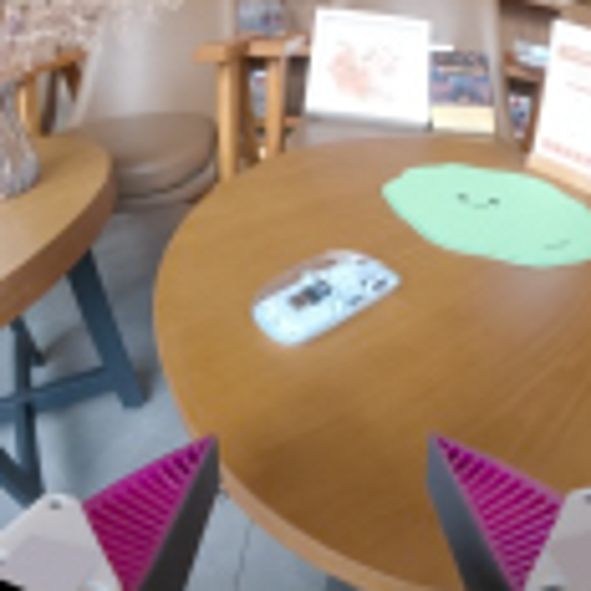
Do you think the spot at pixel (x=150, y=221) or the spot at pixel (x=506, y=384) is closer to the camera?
the spot at pixel (x=506, y=384)

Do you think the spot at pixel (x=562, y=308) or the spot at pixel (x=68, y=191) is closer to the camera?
the spot at pixel (x=562, y=308)

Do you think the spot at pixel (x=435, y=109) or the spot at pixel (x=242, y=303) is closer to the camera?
the spot at pixel (x=242, y=303)

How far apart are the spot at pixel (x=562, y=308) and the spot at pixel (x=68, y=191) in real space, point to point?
approximately 546mm

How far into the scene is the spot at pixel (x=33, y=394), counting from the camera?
approximately 744mm

